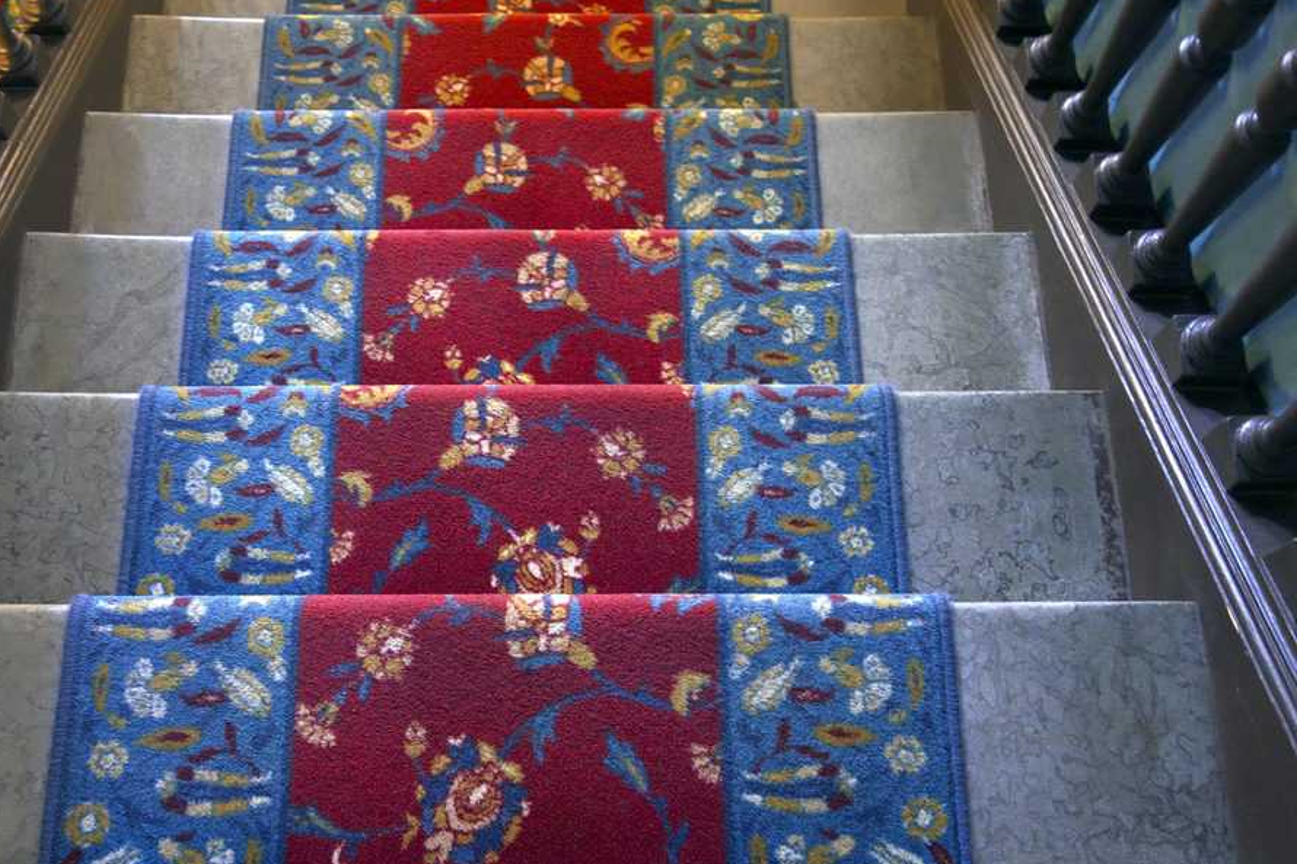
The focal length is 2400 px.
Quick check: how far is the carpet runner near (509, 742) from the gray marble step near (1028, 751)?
0.43 m
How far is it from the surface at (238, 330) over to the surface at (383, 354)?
0.15 m
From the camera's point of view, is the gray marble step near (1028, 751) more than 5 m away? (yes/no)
no
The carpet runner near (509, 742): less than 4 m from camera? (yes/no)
yes
